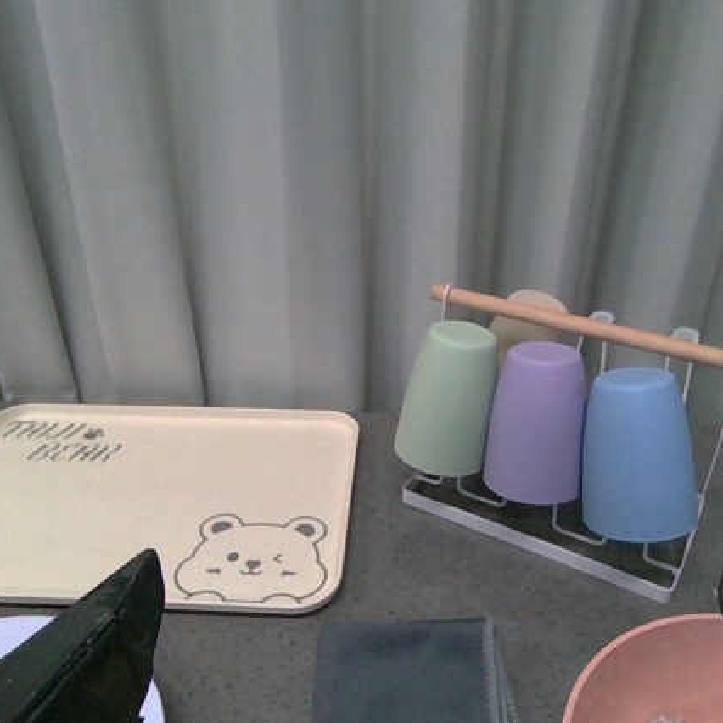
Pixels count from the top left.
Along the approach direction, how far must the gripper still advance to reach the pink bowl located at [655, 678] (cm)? About 17.1 cm.
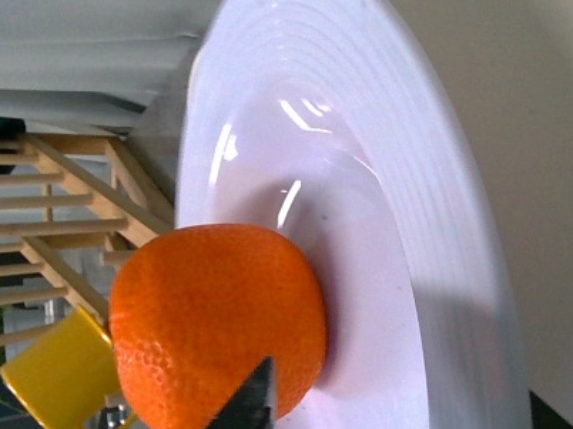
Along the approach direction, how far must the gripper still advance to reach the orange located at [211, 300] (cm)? About 6.2 cm.
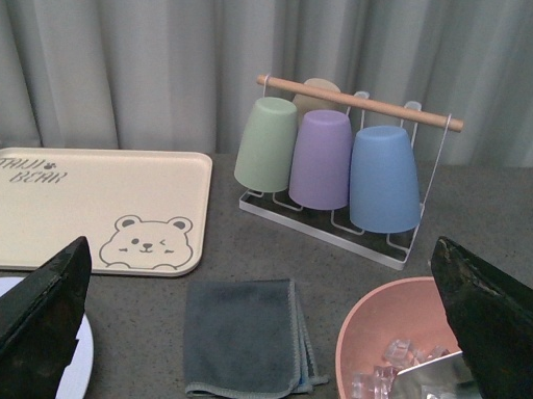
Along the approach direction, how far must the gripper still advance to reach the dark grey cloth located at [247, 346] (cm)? About 17.8 cm.
